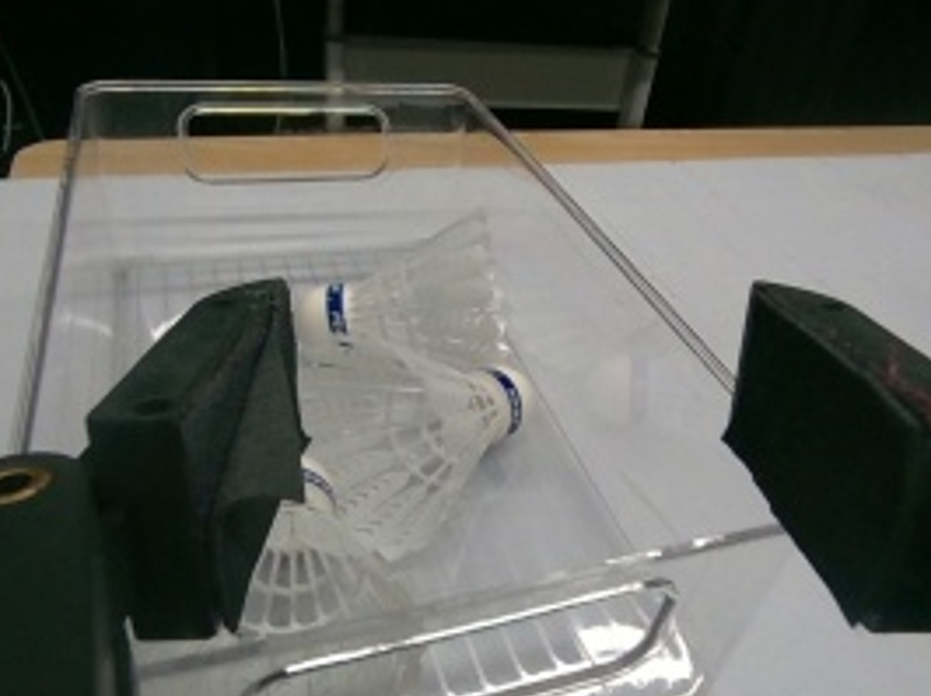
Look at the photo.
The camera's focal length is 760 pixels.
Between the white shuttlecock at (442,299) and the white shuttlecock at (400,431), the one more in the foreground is the white shuttlecock at (400,431).
